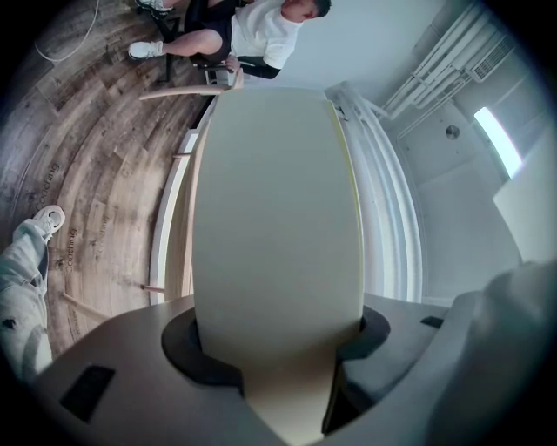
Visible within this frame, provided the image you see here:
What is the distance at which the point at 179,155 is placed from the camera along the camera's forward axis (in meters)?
1.040

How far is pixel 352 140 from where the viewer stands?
135.4 cm

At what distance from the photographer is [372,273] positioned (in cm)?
109.9

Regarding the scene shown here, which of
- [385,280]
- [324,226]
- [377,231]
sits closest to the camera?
[324,226]

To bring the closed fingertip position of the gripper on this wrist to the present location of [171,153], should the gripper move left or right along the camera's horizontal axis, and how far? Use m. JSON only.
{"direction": "left", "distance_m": 1.054}

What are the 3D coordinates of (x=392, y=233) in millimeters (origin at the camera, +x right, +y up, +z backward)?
(973, -100, -902)

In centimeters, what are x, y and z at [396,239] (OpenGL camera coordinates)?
(99.8, -15.1, -88.2)

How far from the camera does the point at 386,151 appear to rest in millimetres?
899

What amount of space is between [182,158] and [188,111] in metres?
0.635

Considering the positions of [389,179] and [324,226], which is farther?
[389,179]

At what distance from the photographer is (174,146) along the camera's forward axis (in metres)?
1.014

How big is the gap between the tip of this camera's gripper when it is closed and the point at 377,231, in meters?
1.386

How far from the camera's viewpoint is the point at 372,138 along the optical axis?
3.733 ft

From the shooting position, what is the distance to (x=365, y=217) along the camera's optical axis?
125.1 cm

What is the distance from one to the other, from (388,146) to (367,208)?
64.4 cm

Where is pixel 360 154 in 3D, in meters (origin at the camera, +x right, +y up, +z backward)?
(0.922, 0.752, -1.229)

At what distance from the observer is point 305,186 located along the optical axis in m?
0.067

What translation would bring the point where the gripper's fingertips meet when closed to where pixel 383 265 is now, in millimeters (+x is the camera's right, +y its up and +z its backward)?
(929, -331, -844)

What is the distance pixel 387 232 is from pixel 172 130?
2197 millimetres

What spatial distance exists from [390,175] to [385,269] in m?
0.867

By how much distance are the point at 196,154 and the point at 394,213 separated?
1.395 m

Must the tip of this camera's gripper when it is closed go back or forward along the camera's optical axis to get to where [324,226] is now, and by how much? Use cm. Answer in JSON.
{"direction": "back", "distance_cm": 4.6}

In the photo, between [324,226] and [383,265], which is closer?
[324,226]

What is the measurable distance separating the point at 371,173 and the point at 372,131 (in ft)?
1.575

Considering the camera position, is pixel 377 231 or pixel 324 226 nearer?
pixel 324 226

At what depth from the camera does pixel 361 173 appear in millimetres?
1312

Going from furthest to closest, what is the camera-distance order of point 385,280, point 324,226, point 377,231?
point 377,231, point 385,280, point 324,226
